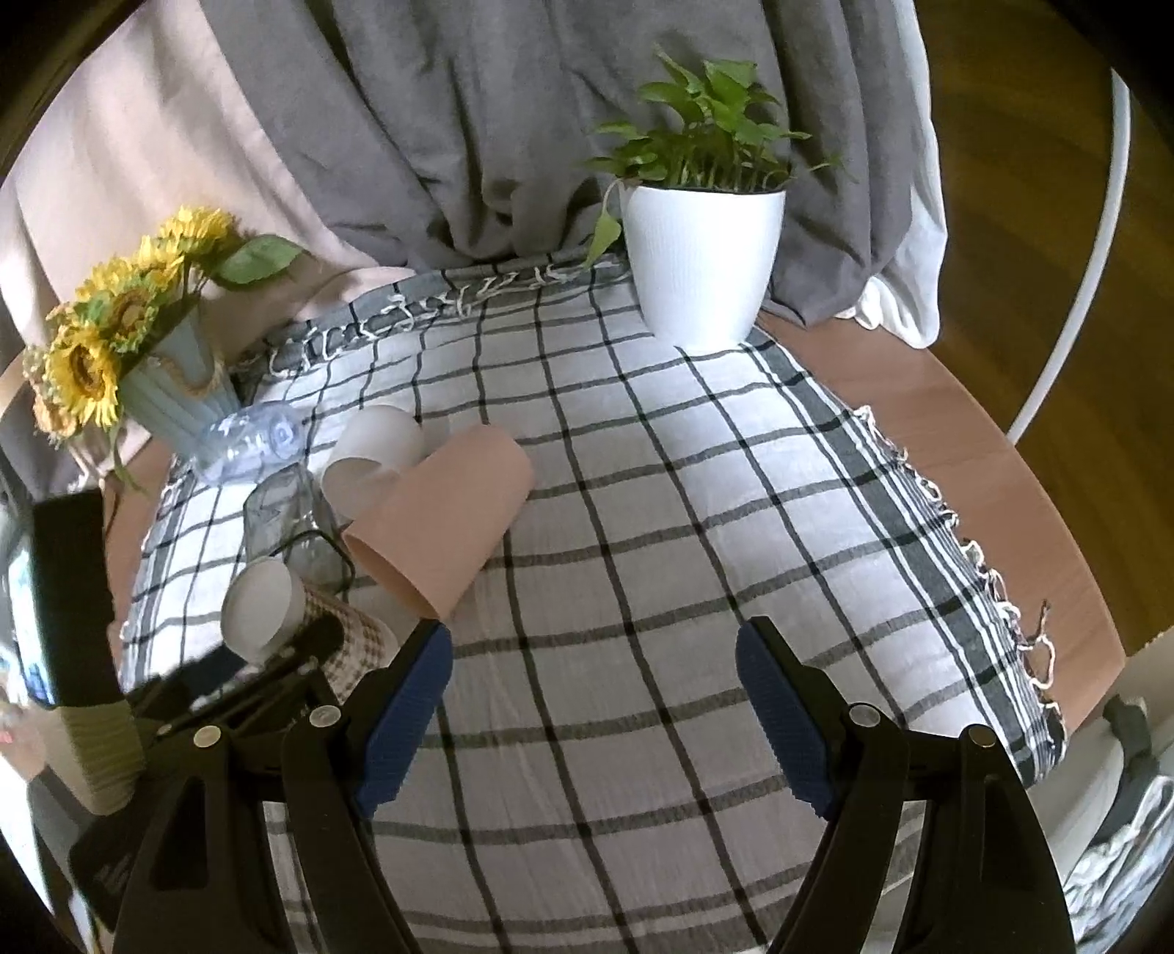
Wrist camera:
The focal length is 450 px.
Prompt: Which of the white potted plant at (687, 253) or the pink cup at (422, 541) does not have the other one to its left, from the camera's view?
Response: the pink cup

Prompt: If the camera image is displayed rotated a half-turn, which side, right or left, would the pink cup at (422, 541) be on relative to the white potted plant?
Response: right

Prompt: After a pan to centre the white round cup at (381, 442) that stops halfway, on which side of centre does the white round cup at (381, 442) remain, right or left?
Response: left

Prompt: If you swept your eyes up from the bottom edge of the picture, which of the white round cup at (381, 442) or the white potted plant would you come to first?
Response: the white round cup

